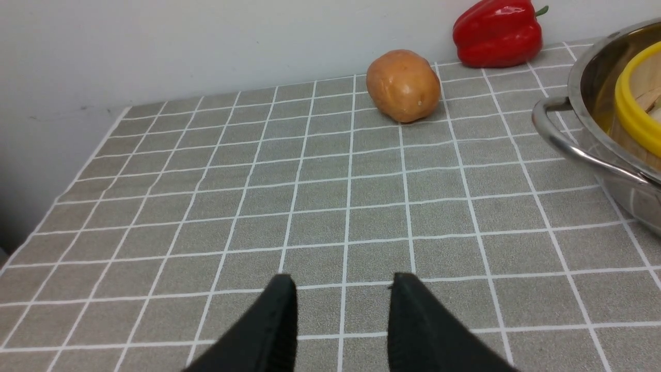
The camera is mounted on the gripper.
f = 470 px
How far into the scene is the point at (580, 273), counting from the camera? approx. 28.0 centimeters
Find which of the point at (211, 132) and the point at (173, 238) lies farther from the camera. the point at (211, 132)
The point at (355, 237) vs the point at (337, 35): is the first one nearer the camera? yep
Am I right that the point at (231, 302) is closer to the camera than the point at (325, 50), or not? yep
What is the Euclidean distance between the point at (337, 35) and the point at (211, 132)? approx. 17.4 centimeters
